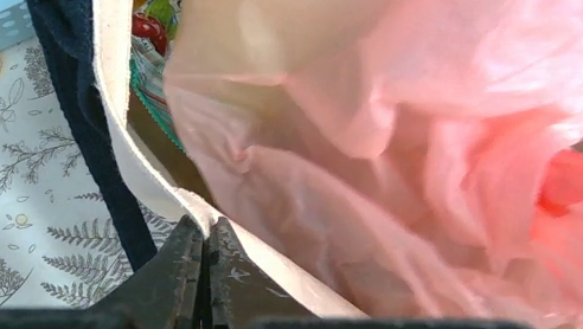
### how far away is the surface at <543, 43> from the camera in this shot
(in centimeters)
19.3

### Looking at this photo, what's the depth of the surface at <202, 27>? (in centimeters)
21.4

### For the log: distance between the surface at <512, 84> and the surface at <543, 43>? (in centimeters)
1.8

